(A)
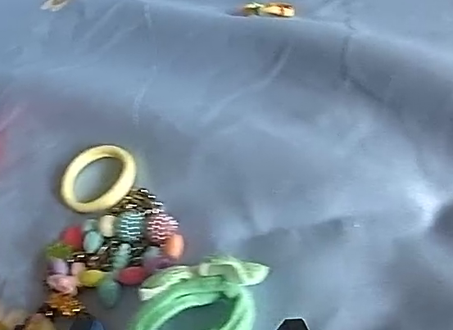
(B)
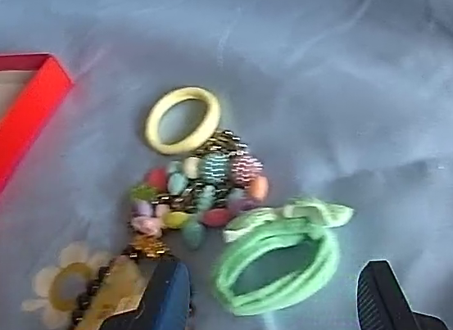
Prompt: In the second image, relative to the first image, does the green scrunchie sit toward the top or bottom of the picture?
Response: Top.

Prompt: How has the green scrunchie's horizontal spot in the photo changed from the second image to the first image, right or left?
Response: Left.

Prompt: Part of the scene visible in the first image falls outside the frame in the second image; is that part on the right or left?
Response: Right.

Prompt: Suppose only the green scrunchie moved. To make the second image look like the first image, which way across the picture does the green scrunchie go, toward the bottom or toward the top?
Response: Toward the bottom.

